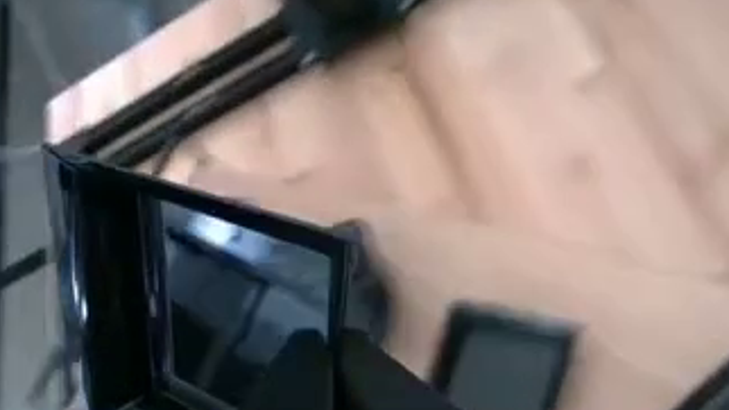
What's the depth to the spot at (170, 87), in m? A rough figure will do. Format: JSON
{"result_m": 0.81}
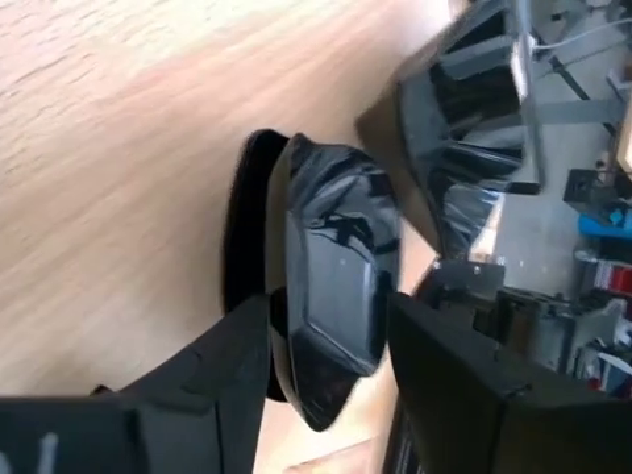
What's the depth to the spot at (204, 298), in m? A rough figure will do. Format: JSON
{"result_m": 0.14}
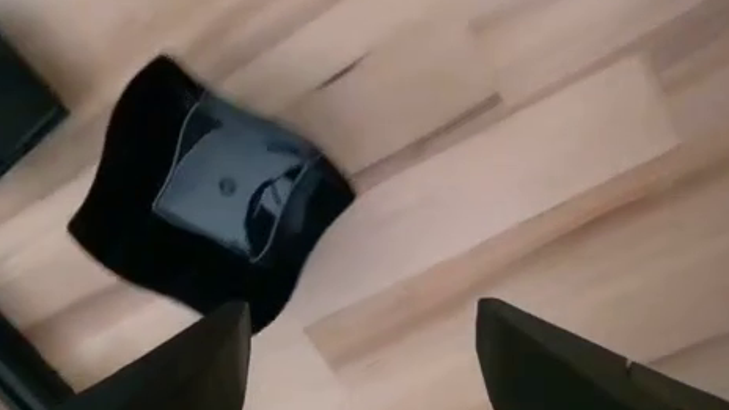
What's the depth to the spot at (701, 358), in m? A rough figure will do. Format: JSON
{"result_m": 0.24}
